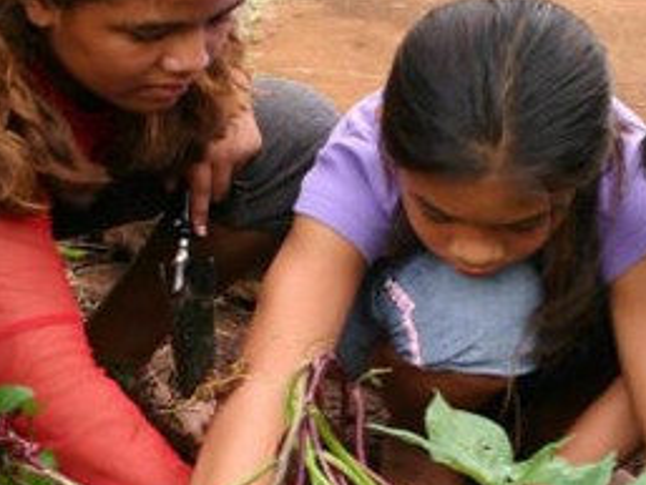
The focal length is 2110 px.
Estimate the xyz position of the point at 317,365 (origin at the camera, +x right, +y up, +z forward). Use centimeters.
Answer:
(0, -12, 206)

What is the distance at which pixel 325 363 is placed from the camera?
2.08 metres

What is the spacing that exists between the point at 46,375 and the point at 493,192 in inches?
19.7

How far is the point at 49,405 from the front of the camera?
217 centimetres

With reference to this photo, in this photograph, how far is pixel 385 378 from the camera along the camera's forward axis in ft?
8.45

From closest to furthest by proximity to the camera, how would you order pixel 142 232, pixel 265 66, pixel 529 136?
pixel 529 136
pixel 142 232
pixel 265 66

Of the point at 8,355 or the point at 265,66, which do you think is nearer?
the point at 8,355

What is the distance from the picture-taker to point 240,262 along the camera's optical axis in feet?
9.41

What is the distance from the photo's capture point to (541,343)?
2.35 metres

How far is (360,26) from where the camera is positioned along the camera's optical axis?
16.9 ft

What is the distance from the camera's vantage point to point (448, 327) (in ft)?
7.72

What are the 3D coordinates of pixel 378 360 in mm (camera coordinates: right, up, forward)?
(66, -142, 2525)

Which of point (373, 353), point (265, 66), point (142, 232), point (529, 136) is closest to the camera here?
point (529, 136)

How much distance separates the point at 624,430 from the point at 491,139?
0.42m

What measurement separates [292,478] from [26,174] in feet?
1.81

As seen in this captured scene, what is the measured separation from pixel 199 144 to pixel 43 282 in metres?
0.41

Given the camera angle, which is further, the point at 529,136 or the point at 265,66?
the point at 265,66

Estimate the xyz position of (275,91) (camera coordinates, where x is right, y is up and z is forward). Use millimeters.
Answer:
(-65, 207, 2904)

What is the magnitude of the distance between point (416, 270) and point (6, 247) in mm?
456

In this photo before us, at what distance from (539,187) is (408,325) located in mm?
317

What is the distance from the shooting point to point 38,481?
2.07 m

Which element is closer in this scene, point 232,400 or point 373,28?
point 232,400

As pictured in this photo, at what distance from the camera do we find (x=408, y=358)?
2409mm
